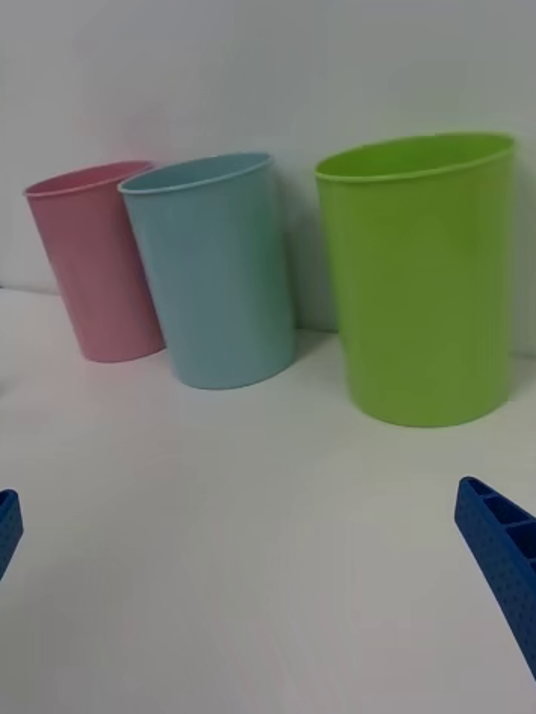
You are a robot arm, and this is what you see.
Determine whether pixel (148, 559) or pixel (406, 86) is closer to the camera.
pixel (148, 559)

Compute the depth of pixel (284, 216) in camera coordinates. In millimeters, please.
660 mm

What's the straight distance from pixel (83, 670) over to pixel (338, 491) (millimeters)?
218 mm

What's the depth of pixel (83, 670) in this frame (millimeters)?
373 mm

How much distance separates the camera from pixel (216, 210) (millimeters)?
533 mm

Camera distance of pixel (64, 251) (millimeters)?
660 mm

